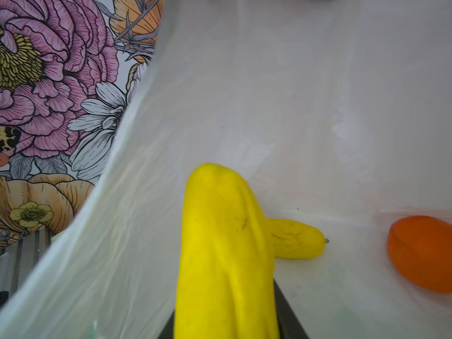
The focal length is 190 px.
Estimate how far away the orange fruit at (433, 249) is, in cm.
21.2
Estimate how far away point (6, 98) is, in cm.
33.9
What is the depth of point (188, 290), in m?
0.069
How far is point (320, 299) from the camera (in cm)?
23.0
